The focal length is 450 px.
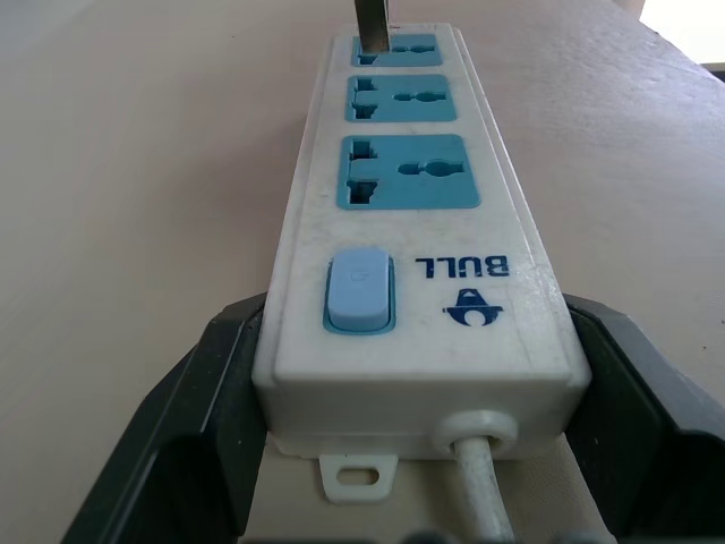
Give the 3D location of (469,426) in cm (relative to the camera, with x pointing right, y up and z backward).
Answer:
(1.9, -2.7, -7.8)

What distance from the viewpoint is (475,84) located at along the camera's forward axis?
0.149 m

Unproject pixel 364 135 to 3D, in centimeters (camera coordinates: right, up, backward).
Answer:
(0.0, 3.9, -12.7)

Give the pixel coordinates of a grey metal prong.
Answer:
(370, 17)

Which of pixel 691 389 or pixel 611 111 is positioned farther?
pixel 611 111

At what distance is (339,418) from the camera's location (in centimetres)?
8.1

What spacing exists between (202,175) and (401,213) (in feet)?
0.351

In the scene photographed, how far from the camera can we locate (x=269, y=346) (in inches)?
3.05

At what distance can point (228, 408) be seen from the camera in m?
0.065

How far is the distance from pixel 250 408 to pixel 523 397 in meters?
0.046

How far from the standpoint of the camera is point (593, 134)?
0.189 metres

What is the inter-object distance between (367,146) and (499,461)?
0.284 feet

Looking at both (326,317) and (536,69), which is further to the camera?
(536,69)

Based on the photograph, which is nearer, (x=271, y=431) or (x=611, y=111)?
(x=271, y=431)

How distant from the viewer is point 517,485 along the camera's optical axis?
0.309ft

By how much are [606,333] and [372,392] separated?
0.132 feet

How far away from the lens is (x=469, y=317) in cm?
8.0

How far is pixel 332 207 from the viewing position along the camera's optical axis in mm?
104
